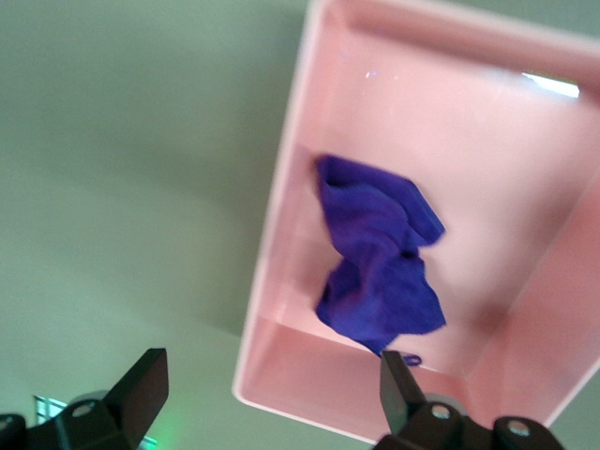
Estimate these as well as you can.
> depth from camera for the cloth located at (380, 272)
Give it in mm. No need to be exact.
About 288 millimeters.
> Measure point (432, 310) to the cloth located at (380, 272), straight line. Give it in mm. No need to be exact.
About 84 millimeters.
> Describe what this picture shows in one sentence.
A crumpled bluish-purple cloth lies in a pink plastic bin on a pale green surface, with black gripper fingers at the bottom edge.
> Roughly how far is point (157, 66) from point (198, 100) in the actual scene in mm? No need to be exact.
About 44 millimeters.
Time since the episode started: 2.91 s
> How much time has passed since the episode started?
2.91 s
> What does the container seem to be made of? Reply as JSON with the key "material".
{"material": "plastic"}
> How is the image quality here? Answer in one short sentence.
The image is somewhat blurry and soft.
